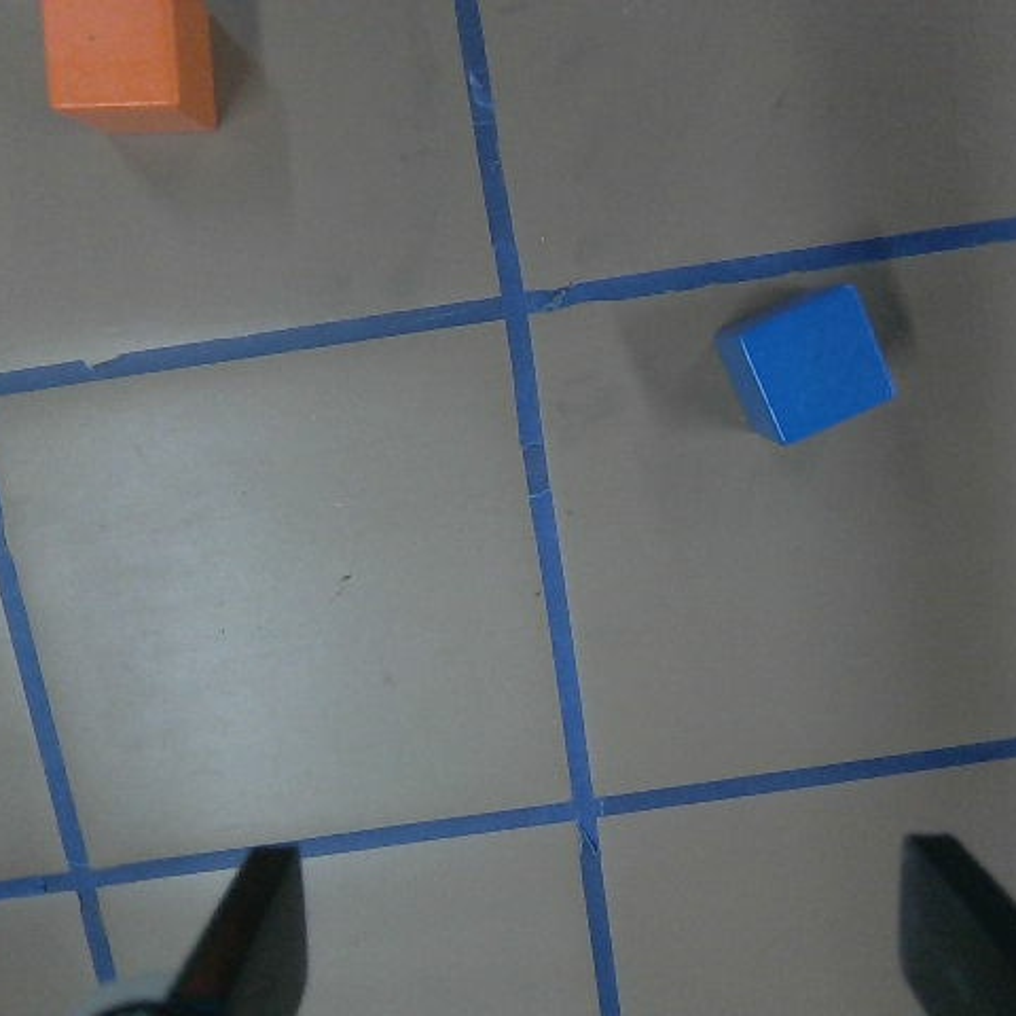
> What's the actual width across the blue block @ (807, 365) in inches? Leave out the unit.
2.3
> Please tell me the depth of the blue block @ (807, 365) as seen from the camera. Answer in inches. Leave out the unit.
15.2
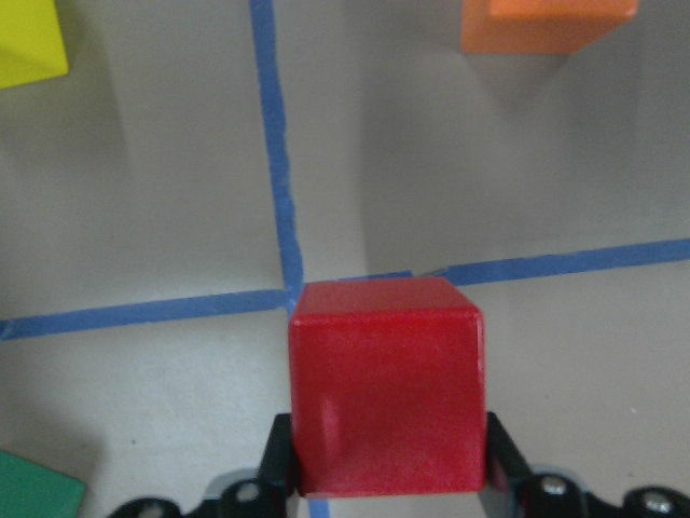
> What's the actual width across the red block @ (386, 353) in inches? Leave out the unit.
1.9
> Please tell me the depth of the red block @ (386, 353) as seen from the camera. Answer in inches. Leave out the unit.
5.0
